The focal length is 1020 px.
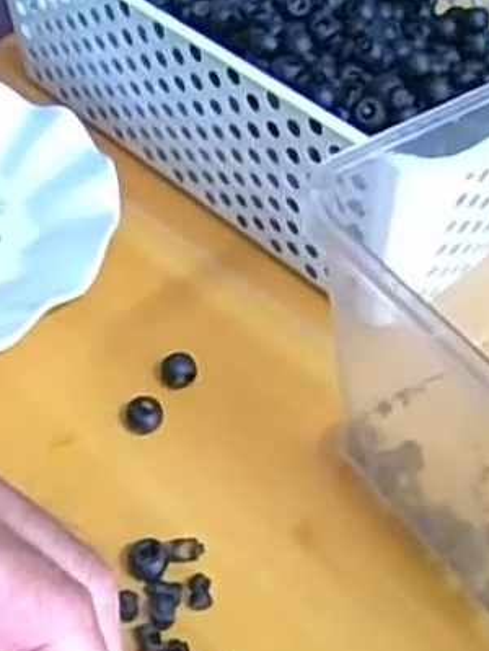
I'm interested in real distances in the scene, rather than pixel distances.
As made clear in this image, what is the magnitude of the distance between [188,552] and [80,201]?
0.619 feet

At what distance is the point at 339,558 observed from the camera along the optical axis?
39.9 centimetres

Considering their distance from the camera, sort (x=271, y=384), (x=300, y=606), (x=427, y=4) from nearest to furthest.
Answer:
(x=300, y=606) < (x=271, y=384) < (x=427, y=4)

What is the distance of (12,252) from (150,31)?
0.126 metres

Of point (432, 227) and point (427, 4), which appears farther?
point (427, 4)

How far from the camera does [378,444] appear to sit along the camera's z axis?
412mm

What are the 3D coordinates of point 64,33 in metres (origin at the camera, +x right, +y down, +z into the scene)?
(-0.090, -0.146, 0.506)

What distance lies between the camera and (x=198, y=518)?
40.2 cm

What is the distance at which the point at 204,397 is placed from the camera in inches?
17.39

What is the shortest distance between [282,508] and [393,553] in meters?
0.046

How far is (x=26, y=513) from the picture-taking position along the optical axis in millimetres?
248

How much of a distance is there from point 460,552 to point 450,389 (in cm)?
8.0

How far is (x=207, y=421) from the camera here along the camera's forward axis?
0.435 metres

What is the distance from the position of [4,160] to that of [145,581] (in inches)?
9.45

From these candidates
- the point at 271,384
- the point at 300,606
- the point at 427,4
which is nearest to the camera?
the point at 300,606

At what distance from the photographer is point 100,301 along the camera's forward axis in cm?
47.7

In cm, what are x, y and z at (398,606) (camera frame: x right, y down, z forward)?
(5.8, 10.6, 39.0)

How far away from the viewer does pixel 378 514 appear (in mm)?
413

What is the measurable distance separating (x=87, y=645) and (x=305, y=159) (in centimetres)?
24.7

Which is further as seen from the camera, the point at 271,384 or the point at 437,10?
the point at 437,10

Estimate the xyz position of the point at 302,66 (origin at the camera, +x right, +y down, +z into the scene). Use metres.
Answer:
(0.028, -0.125, 0.493)

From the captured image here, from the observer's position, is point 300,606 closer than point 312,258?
Yes

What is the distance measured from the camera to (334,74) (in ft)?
1.620
